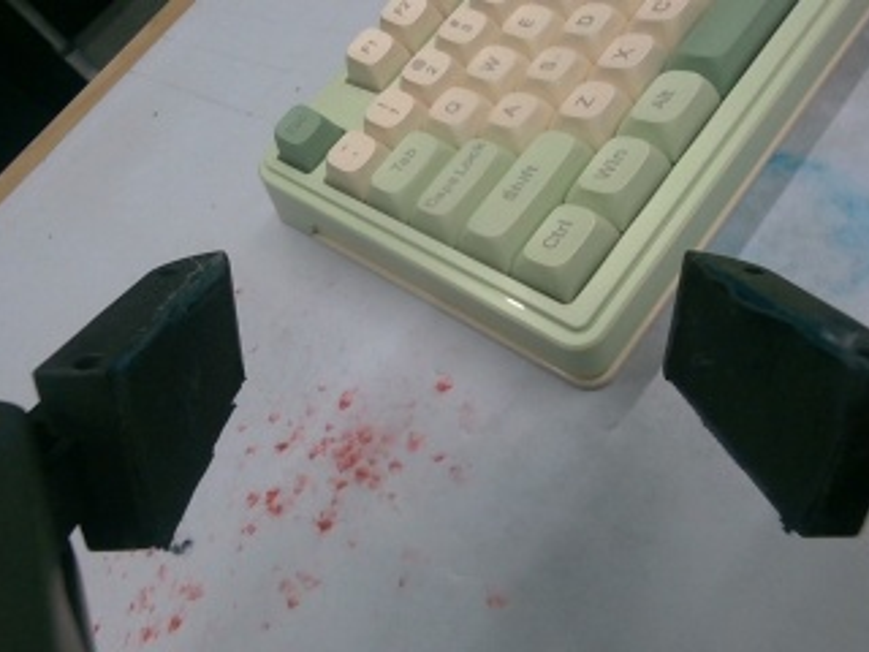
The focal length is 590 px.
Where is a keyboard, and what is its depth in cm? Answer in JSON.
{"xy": [533, 142], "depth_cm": 16.0}
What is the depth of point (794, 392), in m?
0.076
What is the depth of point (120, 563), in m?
0.185
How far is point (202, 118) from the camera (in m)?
0.309
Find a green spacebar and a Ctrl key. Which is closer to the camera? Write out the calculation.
Green spacebar: pixel (734, 31), depth: about 15.2 cm
Ctrl key: pixel (310, 131), depth: about 19.3 cm
Comparison: 15.2 < 19.3
Answer: green spacebar
